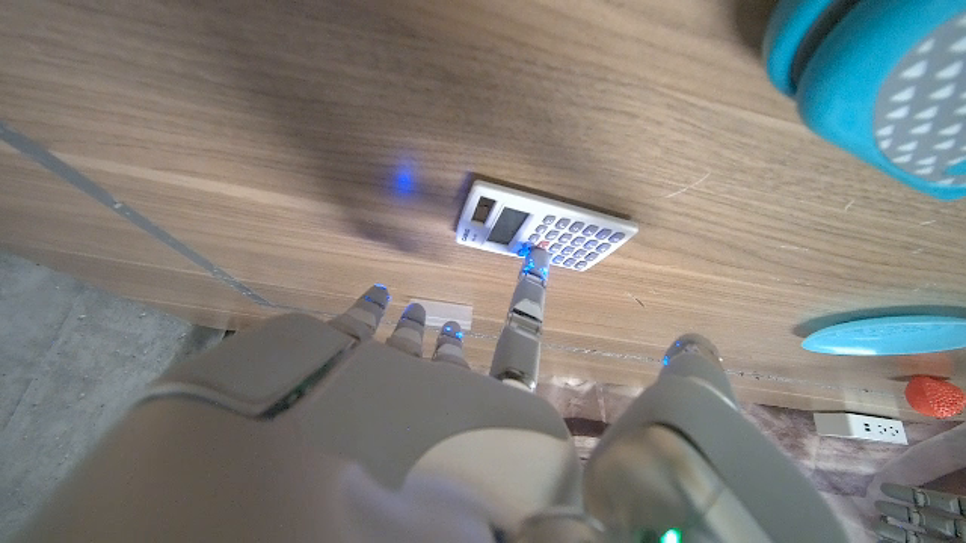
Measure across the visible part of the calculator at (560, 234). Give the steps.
True span ≈ 8.3 cm
Endpoints: (463, 209), (616, 249)
Span in pixels = sqrt((616 - 463)^2 + (249 - 209)^2) = 158 px
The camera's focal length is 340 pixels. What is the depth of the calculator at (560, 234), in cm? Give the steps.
Depth = focal length * true span / span in pixels = 340 * 8.3 / 158 = 17.9 cm
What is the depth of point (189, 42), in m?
0.109
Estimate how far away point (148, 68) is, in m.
0.119
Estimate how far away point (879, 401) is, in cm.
57.0
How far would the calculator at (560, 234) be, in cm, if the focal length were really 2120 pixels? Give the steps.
Depth = focal length * true span / span in pixels = 2120 * 8.3 / 158 = 111.4 cm
